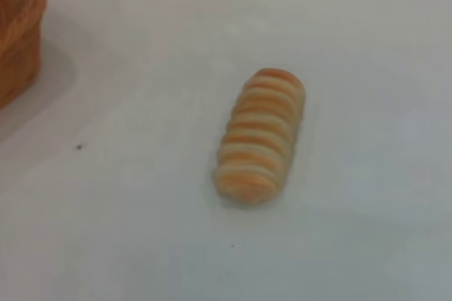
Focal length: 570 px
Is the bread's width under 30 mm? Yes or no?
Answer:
No.
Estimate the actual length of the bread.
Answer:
~132 mm.
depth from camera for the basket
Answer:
~478 mm.
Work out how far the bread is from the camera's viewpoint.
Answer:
~493 mm.
